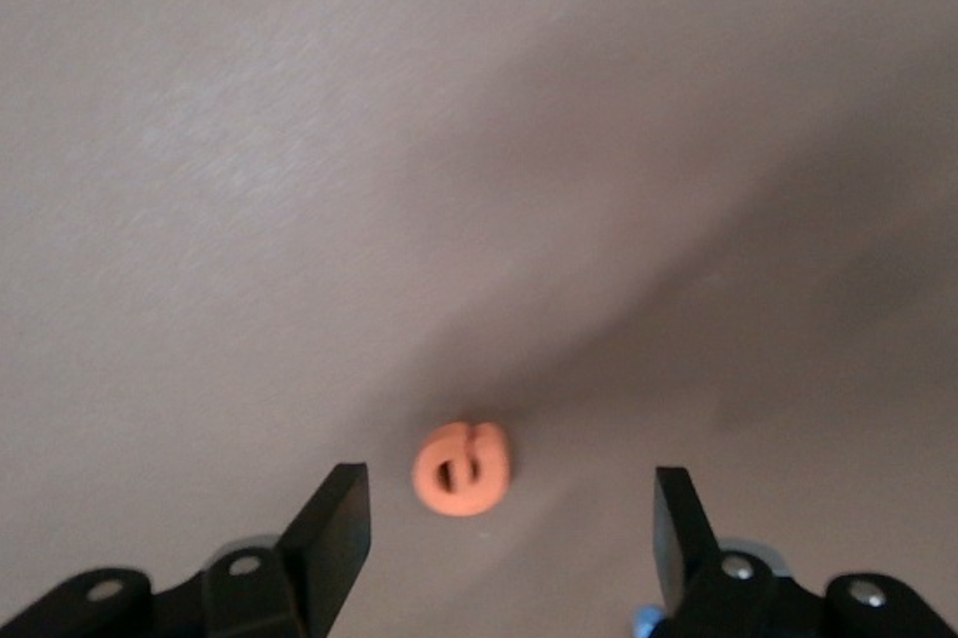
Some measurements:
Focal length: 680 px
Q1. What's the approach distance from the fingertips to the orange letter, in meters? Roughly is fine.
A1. 0.02

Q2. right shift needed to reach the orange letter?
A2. no

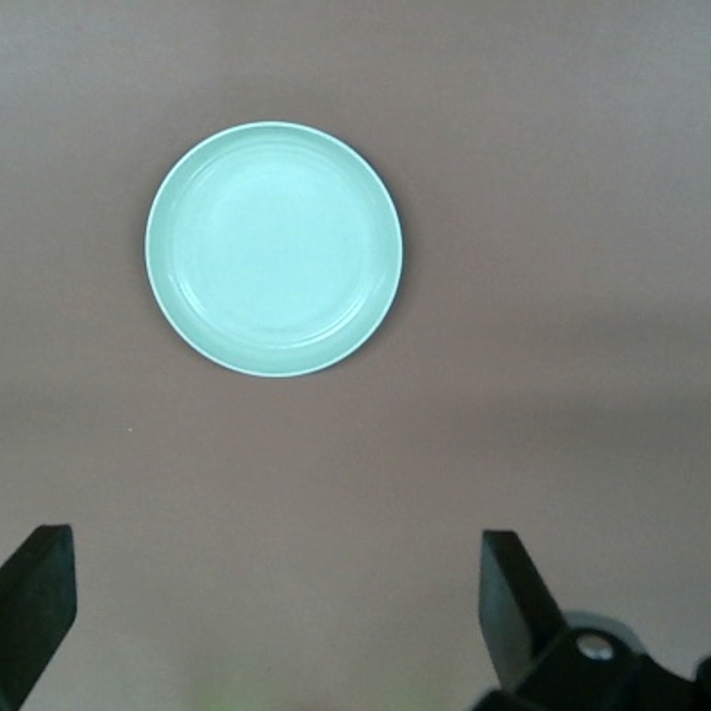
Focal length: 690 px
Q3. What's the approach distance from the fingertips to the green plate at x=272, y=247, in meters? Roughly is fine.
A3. 0.40

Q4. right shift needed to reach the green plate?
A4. no

